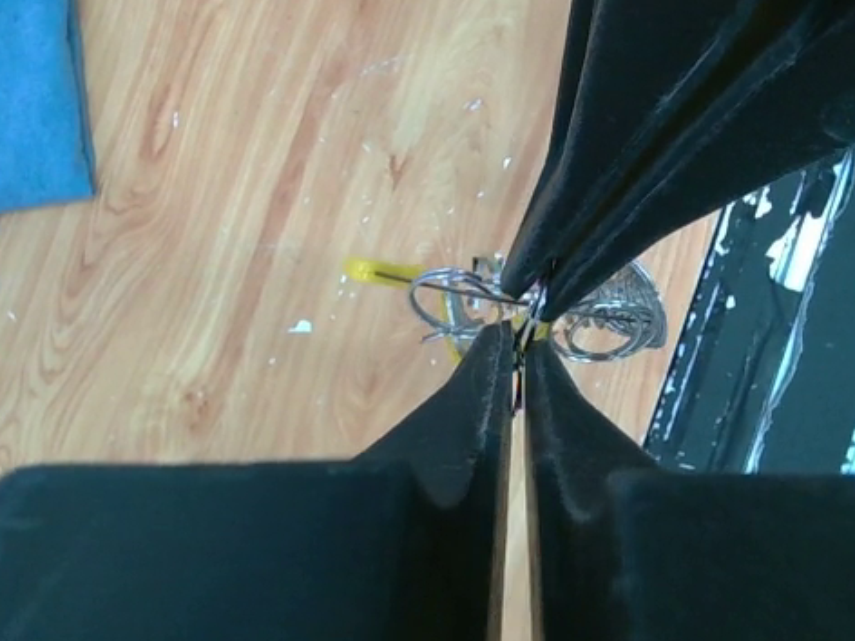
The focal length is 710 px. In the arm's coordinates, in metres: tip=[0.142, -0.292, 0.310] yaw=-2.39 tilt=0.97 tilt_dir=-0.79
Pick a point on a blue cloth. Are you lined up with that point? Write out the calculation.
Blue cloth: pixel (11, 149)
Spot straight below the gripper: (545, 333)
Error right in the picture ≈ -0.337 m
Error up in the picture ≈ 0.108 m
Picture right, in the arm's axes = (cos(yaw), sin(yaw)) = (cos(-2.39), sin(-2.39)) = (-0.731, -0.683)
Picture up, in the arm's axes = (-sin(yaw), cos(yaw)) = (0.683, -0.731)
Move = error right × picture right + error up × picture up = -0.337 × (-0.731, -0.683) + 0.108 × (0.683, -0.731) = (0.320, 0.151) m
New position = tip + move = (0.142, -0.292) + (0.320, 0.151) = (0.462, -0.141) m
Length of the move = √(0.320² + 0.151²) = 0.354 m
Lined up (within 0.02 m)? 0.354 ≥ 0.02, so no
